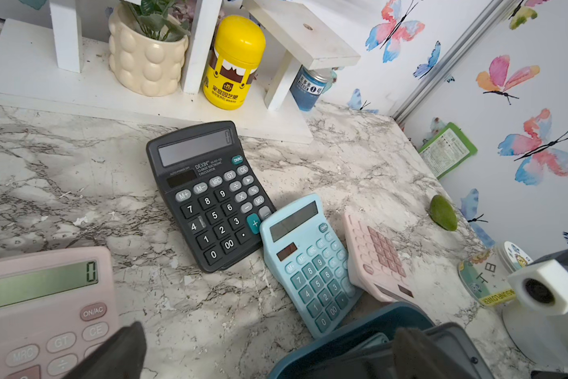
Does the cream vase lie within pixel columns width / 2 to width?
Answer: no
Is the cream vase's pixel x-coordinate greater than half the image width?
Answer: no
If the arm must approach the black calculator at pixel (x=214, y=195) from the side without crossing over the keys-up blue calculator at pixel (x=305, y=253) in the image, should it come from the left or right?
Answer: left
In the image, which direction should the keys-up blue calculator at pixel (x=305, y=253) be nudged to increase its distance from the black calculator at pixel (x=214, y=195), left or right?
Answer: right
